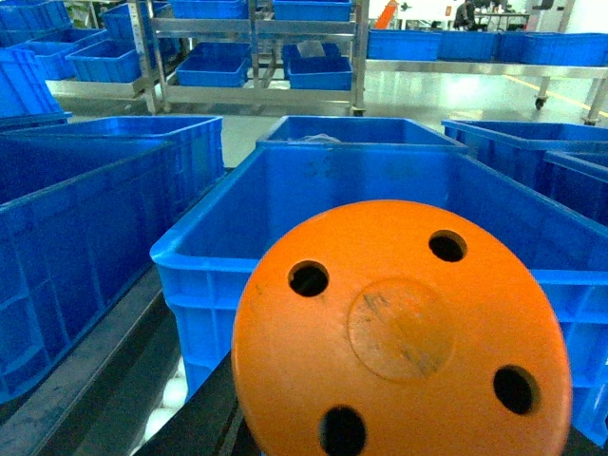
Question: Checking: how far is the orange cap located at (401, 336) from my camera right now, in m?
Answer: About 0.068 meters.

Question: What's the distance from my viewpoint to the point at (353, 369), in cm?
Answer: About 6.6 centimeters.

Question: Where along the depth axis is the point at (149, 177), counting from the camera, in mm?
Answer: About 569 millimeters.

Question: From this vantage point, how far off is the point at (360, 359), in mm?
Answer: About 67 millimeters.

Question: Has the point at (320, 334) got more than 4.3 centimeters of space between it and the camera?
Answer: Yes.

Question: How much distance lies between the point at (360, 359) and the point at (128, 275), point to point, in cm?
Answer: About 50.9 centimeters.

